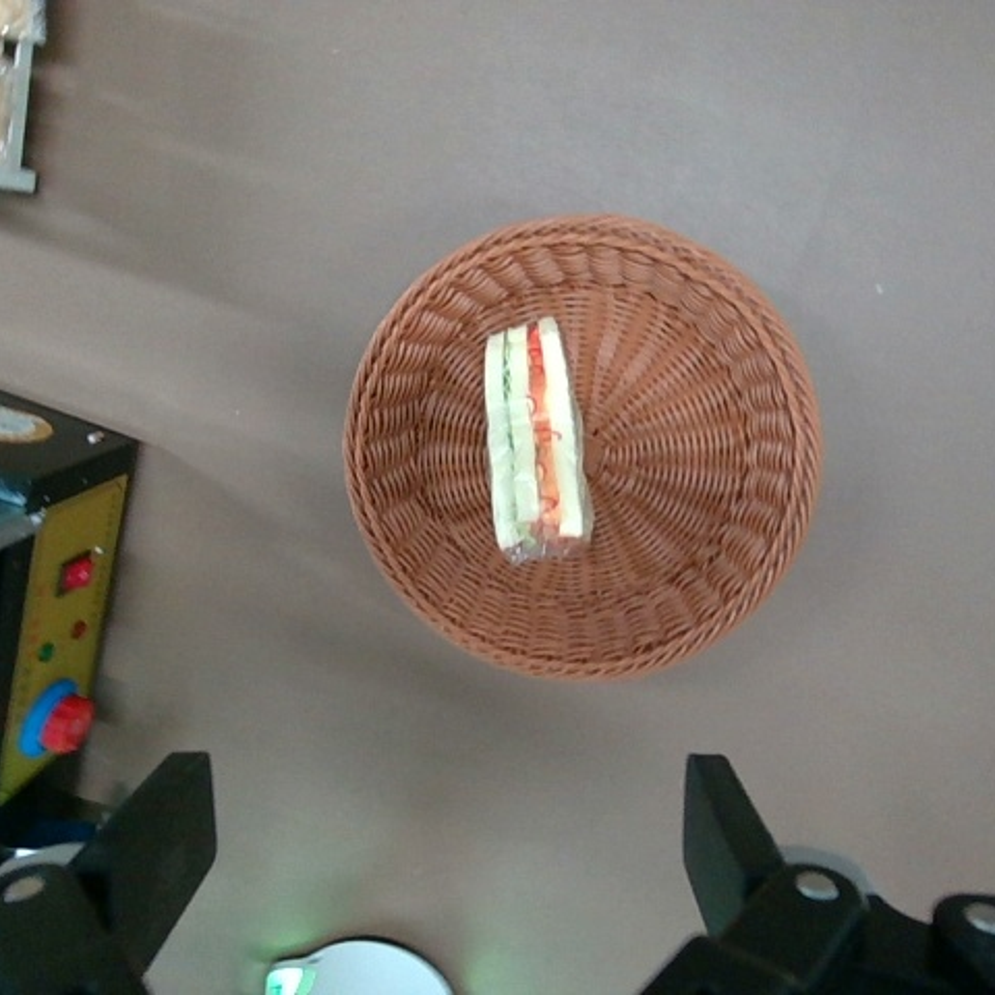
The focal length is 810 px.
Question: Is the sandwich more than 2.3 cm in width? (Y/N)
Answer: Y

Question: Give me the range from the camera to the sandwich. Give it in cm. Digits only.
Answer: 45.5

